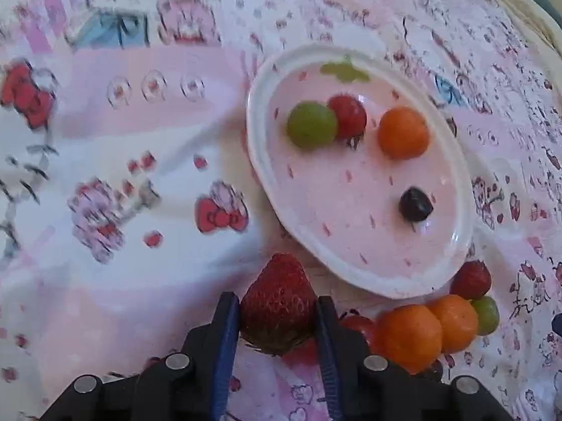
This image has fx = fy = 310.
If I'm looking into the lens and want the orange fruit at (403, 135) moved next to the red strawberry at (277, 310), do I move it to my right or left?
right
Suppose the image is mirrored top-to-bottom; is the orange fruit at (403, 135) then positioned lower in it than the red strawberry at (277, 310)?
yes
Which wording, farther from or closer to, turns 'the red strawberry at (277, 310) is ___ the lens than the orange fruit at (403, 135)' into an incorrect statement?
farther from
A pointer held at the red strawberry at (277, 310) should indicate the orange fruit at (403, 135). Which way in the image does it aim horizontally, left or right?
right
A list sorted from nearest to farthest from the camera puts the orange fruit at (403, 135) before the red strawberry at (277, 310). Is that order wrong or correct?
wrong
